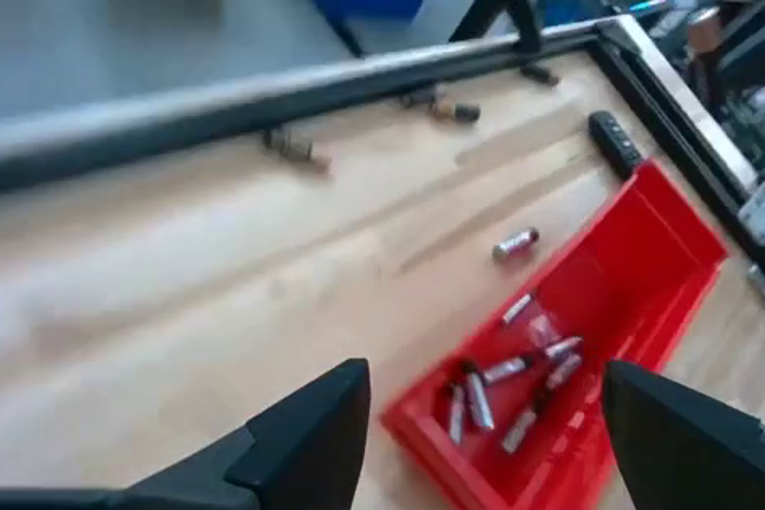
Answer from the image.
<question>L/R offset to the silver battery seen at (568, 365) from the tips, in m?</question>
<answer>0.084 m right</answer>
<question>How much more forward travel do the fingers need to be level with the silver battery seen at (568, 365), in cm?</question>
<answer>26.5 cm</answer>
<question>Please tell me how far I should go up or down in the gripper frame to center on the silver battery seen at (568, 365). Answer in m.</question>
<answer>0.134 m down</answer>
